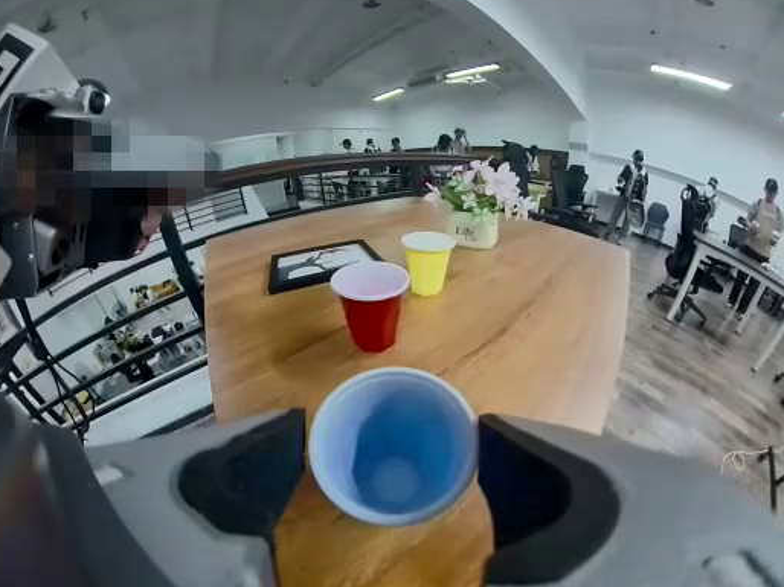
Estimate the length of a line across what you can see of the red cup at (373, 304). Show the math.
True size ≈ 6.3 cm
Opposite edges: (344, 316), (407, 291)
Size in pixels = √((407 − 344)² + (316 − 291)²) = 68 px
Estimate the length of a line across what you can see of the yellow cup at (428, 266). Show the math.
True size ≈ 9.3 cm
Opposite edges: (428, 232), (428, 295)
Size in pixels = 295 − 232 = 63 px
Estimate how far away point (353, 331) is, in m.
0.229
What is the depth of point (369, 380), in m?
0.102
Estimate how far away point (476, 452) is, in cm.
7.9
